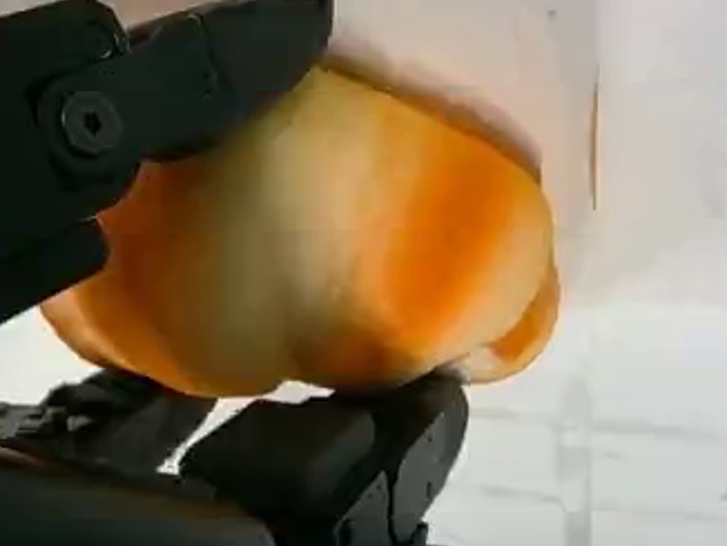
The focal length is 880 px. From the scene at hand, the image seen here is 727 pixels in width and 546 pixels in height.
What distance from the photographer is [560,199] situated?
6.72 inches

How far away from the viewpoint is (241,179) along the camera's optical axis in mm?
112

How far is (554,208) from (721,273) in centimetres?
4.0

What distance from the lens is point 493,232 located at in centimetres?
14.3

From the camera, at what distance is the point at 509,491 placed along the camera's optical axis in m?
0.356

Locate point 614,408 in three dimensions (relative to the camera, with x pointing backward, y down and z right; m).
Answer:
(-0.261, 0.040, 0.073)

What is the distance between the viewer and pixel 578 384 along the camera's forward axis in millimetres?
249

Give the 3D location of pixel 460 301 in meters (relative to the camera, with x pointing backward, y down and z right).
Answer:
(-0.138, 0.005, 0.015)

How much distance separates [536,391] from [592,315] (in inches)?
2.12

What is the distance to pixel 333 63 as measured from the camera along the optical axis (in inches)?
5.74

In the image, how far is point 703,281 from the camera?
0.189 m

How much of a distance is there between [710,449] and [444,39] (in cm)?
18.9

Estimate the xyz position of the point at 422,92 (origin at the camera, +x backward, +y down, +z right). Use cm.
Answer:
(-15.0, -3.0, 1.0)

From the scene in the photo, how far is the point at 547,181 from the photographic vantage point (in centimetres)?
16.6

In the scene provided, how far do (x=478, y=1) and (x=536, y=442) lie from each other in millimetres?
199

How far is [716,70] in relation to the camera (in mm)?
134

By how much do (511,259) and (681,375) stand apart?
0.352 ft
